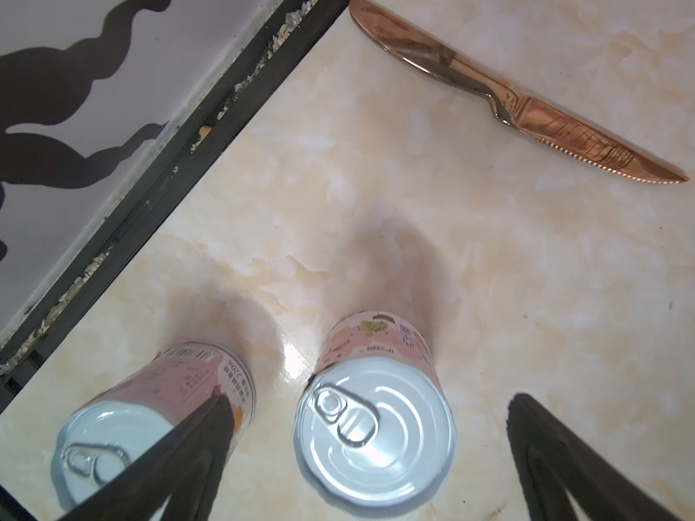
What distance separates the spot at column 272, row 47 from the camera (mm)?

The spot at column 272, row 47 has a depth from the camera of 217 millimetres.

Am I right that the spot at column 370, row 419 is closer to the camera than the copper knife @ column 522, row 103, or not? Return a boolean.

True

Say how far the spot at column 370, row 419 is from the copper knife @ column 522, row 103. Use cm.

The distance of the spot at column 370, row 419 from the copper knife @ column 522, row 103 is about 18.1 centimetres.

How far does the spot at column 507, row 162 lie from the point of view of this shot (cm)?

Relative to the camera, the spot at column 507, row 162 sits at a depth of 16.9 centimetres.

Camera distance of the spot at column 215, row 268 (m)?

The camera sees the spot at column 215, row 268 at a depth of 0.197 metres.

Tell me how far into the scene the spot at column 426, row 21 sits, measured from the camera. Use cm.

Relative to the camera, the spot at column 426, row 21 sits at a depth of 16.3 centimetres.

